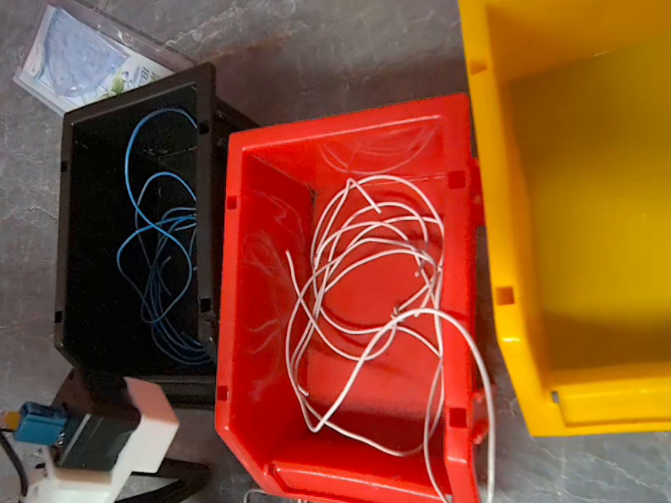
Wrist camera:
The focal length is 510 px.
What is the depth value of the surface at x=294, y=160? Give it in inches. Estimated at 10.9 inches.
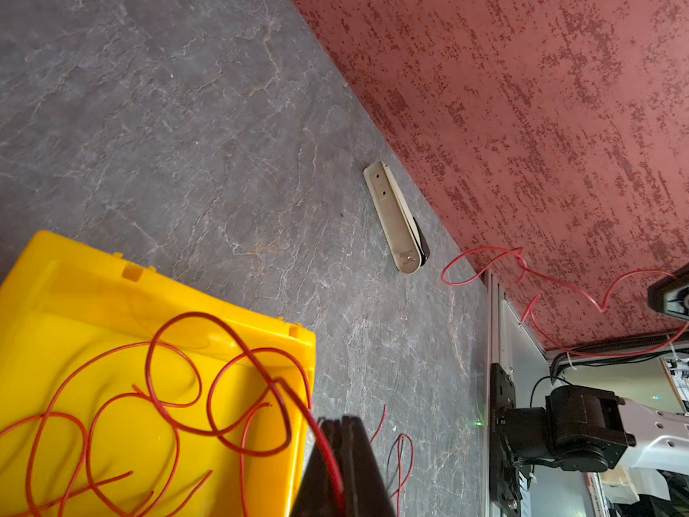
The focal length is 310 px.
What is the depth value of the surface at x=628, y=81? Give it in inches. Estimated at 17.4 inches.
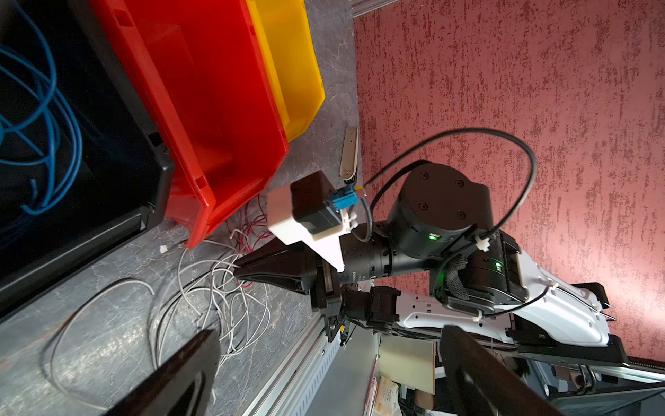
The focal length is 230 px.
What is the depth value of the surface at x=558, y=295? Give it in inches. Estimated at 11.8 inches.
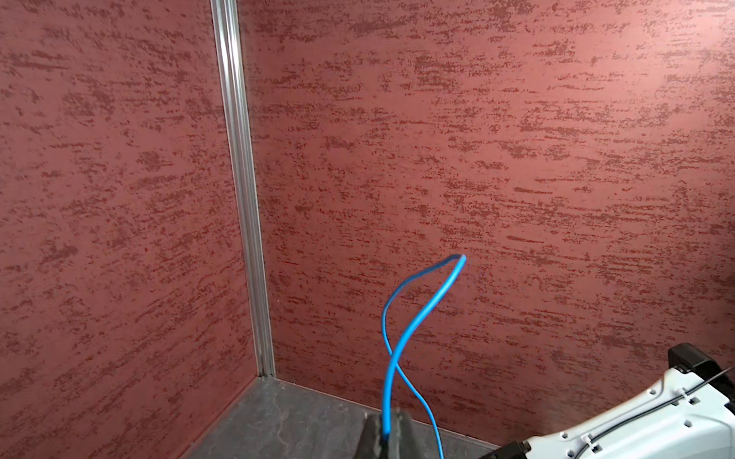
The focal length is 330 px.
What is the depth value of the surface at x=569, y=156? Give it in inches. Estimated at 21.9 inches.
